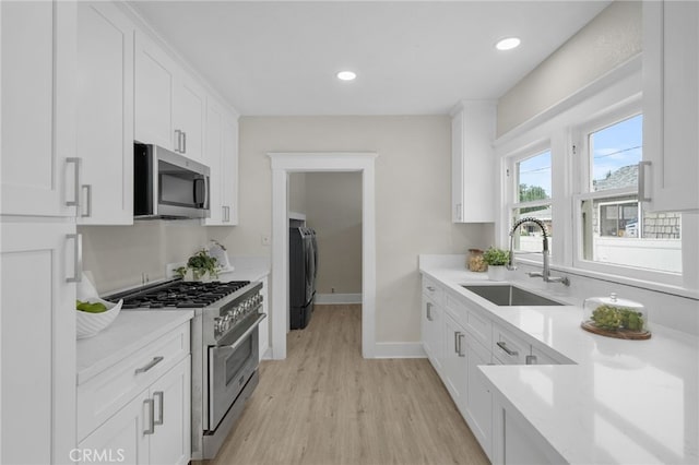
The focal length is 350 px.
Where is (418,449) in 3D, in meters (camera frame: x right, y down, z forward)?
(0.42, 1.30, 2.07)

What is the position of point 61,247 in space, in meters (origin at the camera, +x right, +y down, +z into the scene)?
(-0.81, 0.04, 0.97)

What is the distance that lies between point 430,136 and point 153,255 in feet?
9.05

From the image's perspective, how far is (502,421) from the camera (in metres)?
1.04

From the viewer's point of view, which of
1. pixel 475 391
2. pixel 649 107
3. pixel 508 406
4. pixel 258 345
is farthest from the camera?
pixel 258 345

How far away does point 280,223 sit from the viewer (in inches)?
139

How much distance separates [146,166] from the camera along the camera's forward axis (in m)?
1.82

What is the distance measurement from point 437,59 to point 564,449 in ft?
7.70

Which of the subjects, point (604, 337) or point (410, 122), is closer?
point (604, 337)

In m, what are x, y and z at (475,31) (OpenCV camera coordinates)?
(0.74, -1.18, 2.03)

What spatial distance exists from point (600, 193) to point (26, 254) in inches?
100

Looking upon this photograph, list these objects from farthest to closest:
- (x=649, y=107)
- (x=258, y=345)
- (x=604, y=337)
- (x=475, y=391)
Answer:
1. (x=258, y=345)
2. (x=475, y=391)
3. (x=604, y=337)
4. (x=649, y=107)

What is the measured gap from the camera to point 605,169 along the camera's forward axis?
200 cm

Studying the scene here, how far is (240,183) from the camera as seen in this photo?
3.57 meters

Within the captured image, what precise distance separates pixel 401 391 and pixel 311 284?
236cm

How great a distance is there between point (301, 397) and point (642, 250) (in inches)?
94.4

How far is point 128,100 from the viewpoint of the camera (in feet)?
5.74

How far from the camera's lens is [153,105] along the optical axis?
6.52ft

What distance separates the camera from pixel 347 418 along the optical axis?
2406 mm

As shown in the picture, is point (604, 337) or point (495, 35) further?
point (495, 35)

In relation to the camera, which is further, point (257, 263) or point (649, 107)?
point (257, 263)

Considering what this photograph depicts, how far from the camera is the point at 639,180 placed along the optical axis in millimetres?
1126

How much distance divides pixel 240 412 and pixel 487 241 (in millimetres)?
2654
